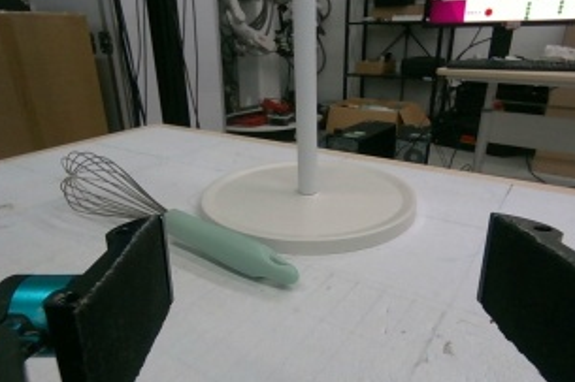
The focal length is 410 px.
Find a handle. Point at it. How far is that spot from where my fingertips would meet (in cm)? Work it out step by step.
Where the fingertips would meet: pixel (314, 245), depth ≈ 11.2 cm
Handle: pixel (227, 245), depth ≈ 29.3 cm
Ahead = object depth - fingertip depth = 29.3 - 11.2 = 18.1 cm
Right of the fingertips ≈ -4.8 cm
Down from the fingertips ≈ 1.1 cm
Straight-line distance = sqrt(ahead^2 + right^2 + down^2) = sqrt(18.1^2 + (-4.8)^2 + 1.1^2) = 18.8 cm
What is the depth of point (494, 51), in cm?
171.4
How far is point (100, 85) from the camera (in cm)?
218.5
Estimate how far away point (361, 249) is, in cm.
32.3
